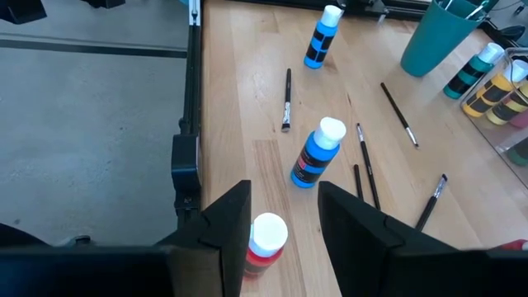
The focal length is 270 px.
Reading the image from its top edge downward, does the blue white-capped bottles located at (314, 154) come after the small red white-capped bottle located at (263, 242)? no
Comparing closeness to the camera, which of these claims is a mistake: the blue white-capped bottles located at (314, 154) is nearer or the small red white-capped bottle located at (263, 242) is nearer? the blue white-capped bottles is nearer
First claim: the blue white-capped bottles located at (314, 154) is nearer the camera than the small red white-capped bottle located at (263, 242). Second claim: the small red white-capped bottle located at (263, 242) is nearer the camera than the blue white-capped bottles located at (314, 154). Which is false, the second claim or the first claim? the first claim
